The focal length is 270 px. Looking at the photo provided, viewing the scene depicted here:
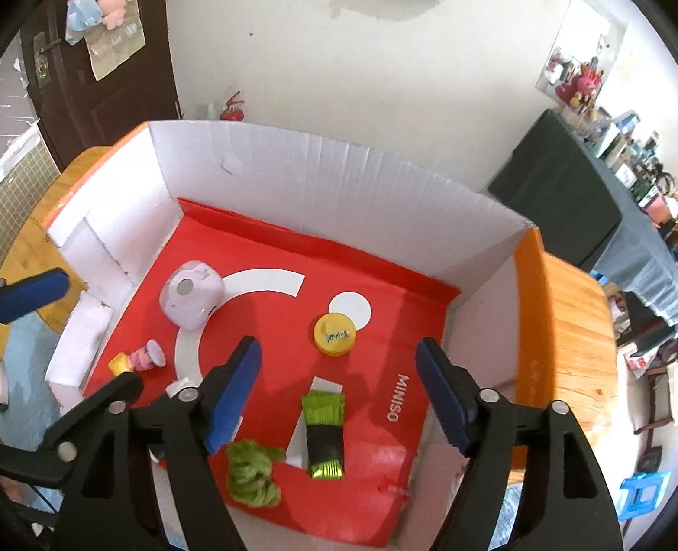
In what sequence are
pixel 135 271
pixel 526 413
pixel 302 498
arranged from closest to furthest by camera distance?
1. pixel 526 413
2. pixel 302 498
3. pixel 135 271

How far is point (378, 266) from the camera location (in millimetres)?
200

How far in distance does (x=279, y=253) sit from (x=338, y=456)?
155 mm

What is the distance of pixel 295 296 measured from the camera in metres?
0.193

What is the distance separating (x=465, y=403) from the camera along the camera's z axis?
0.223 ft

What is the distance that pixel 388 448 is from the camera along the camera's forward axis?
141mm

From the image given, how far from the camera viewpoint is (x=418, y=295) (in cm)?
20.2

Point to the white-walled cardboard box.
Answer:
(339, 177)

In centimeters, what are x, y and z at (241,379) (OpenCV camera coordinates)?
(-3.6, 3.8, 8.8)

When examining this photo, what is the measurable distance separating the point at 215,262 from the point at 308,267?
75 mm

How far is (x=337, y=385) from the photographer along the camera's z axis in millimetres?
162

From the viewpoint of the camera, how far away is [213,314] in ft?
0.578

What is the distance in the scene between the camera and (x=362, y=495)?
123 mm

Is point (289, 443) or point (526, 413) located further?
point (289, 443)

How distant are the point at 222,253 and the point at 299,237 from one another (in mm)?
66

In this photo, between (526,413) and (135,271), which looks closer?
(526,413)

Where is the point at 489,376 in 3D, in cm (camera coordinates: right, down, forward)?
(8.0, 5.4, 11.9)
